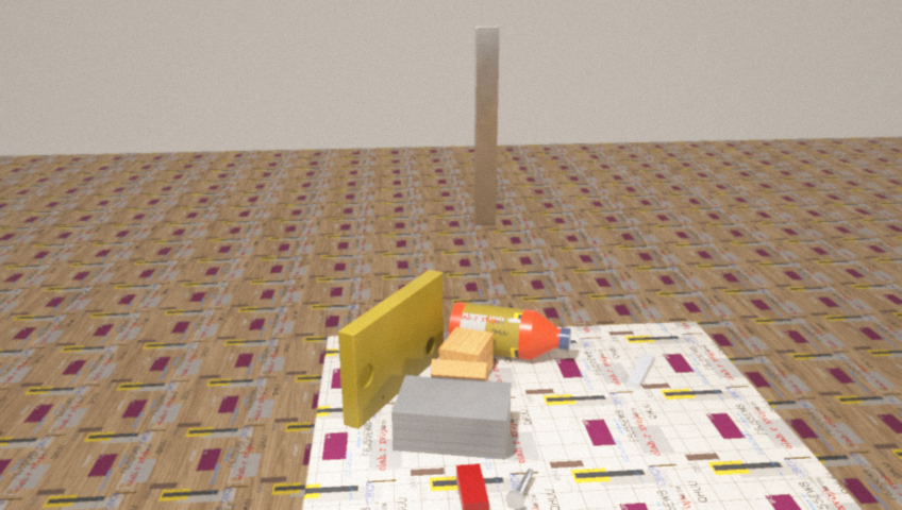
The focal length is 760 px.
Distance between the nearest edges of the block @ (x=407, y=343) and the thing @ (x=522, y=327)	10 mm
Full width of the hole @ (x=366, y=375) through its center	29 mm
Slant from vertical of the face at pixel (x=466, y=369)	53°
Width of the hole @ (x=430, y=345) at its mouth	26 mm
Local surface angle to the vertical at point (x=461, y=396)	90°
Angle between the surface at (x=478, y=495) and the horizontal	0°
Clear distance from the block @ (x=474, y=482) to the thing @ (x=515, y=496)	18 mm
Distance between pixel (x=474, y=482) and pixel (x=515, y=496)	44 mm
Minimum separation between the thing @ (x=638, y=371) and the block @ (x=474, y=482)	267 mm
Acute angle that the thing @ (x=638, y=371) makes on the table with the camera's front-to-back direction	27°
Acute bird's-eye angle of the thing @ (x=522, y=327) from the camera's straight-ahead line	75°
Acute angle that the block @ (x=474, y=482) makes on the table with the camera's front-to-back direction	6°
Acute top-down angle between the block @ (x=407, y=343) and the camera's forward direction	28°
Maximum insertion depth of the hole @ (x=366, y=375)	4 mm
